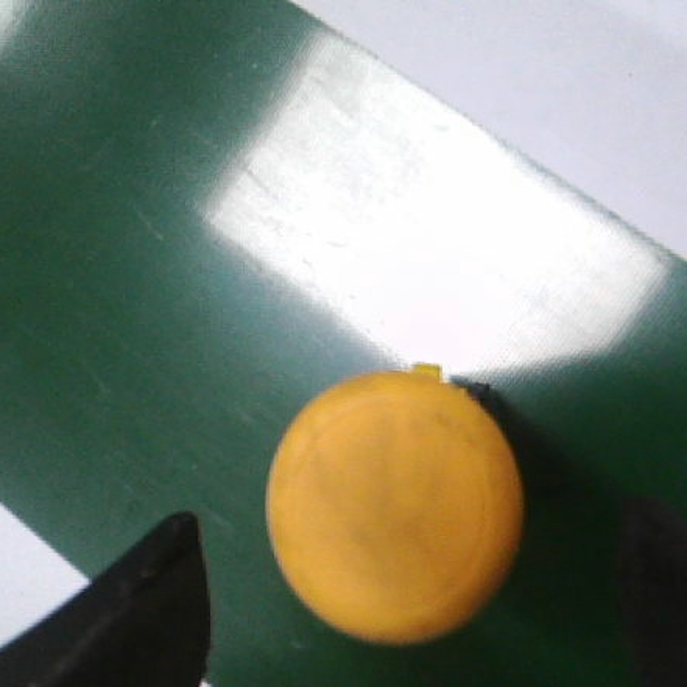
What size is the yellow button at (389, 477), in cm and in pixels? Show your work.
Actual size ≈ 4.2 cm
Edge pixels: (373, 374), (417, 641)
Size in pixels = √((417 − 373)² + (641 − 374)²) = 271 px
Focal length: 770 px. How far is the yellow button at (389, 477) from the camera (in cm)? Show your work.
Distance from the camera = focal length × actual size / size in pixels = 770 × 4.2 / 271 = 11.9 cm
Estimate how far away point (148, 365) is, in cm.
19.4
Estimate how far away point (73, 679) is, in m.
0.07
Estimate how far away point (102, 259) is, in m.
0.20
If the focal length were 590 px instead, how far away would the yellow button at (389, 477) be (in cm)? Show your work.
Distance from the camera = focal length × actual size / size in pixels = 590 × 4.2 / 271 = 9.1 cm
